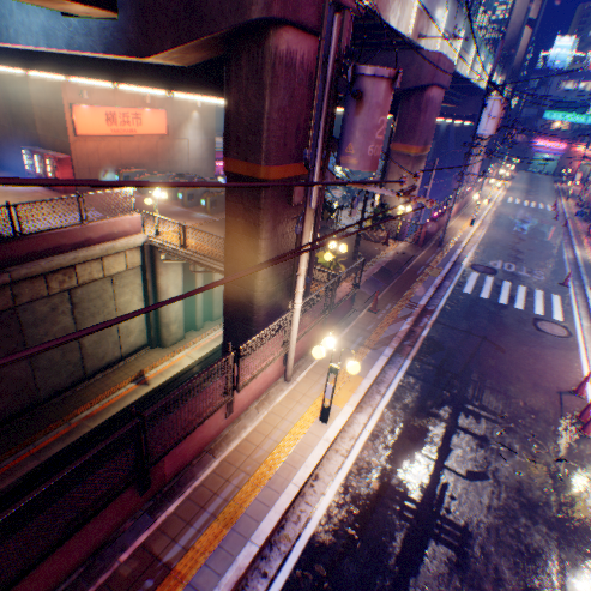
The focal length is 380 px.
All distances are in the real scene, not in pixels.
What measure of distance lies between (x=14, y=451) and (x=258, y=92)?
49.7ft

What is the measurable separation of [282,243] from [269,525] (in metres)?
7.20

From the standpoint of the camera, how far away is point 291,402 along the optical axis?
9.49m

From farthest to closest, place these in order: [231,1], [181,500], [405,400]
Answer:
[405,400] > [231,1] > [181,500]

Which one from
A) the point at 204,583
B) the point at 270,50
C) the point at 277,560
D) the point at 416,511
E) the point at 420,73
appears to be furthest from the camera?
the point at 420,73

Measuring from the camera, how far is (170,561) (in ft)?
19.4

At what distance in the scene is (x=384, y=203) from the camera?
2248 centimetres

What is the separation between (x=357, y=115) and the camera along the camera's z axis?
669 cm

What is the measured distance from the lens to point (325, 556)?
643 centimetres

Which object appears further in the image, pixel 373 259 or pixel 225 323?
pixel 373 259

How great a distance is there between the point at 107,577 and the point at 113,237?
46.7ft

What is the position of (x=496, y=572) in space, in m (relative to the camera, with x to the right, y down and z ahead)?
(3.55, 4.88, 6.49)

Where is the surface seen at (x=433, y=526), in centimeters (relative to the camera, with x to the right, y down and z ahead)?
(265, 445, 713)

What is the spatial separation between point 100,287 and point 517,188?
169ft

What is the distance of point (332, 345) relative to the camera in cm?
835

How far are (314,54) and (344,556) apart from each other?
10796mm

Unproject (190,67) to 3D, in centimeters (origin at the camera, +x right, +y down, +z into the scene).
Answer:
(-282, -607, 1062)

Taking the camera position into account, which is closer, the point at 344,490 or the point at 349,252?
the point at 344,490

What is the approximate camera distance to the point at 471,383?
1139 centimetres

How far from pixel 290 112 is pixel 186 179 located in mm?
19605

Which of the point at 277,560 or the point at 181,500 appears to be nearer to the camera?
the point at 277,560

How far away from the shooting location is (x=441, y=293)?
17.1m

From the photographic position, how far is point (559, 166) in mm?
69263
